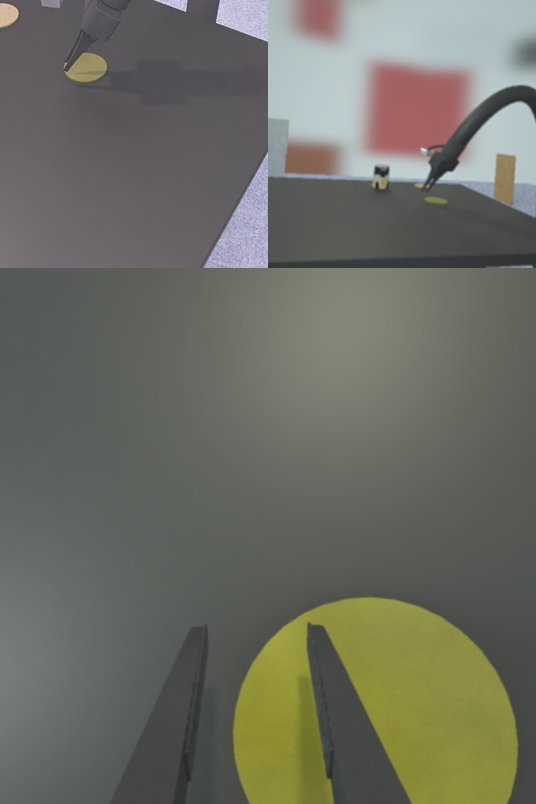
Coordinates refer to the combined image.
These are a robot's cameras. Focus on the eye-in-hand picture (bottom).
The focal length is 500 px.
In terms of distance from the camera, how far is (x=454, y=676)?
163 mm

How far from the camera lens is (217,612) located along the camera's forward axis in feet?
0.574

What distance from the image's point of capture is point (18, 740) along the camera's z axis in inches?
6.90

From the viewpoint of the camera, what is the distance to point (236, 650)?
173 millimetres

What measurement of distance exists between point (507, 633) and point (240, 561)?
93 millimetres

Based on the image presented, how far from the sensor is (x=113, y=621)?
177 mm

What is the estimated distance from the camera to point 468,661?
16.3 centimetres

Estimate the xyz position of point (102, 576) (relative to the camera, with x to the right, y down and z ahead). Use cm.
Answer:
(-6.0, 1.5, 17.9)

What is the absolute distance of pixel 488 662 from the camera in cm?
16.3

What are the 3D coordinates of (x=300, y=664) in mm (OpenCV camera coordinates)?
(11, 43, 167)

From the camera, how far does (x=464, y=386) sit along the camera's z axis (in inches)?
6.98
